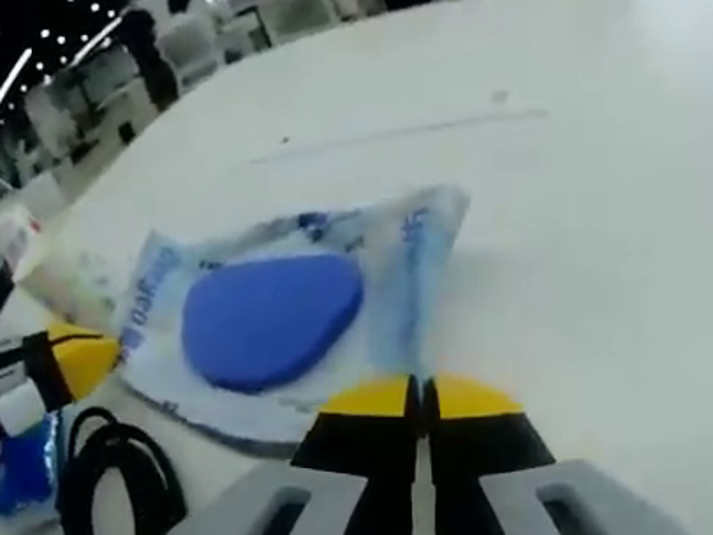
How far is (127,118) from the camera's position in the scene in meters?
3.78

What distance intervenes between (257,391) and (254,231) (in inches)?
4.32

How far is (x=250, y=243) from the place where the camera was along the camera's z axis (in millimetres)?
223

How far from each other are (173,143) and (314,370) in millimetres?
492

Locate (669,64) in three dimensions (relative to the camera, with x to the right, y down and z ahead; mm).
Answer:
(288, -183, 216)

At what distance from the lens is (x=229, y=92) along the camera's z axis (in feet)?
1.96

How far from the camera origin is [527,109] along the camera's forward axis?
234mm

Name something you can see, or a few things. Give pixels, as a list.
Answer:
- coiled black cable (111, 495)

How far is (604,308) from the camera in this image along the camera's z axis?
0.12 m

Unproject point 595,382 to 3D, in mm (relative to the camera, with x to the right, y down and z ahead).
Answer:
(80, 44, 107)

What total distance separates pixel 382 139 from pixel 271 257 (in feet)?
0.43

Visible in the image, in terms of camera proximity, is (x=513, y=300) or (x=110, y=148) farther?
(x=110, y=148)

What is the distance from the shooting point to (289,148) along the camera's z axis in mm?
318

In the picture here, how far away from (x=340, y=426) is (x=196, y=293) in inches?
5.80

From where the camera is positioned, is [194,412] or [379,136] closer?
[194,412]

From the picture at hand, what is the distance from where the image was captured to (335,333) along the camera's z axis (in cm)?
15.4

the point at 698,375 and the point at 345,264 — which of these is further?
the point at 345,264

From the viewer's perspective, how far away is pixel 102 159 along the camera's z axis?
3856 mm
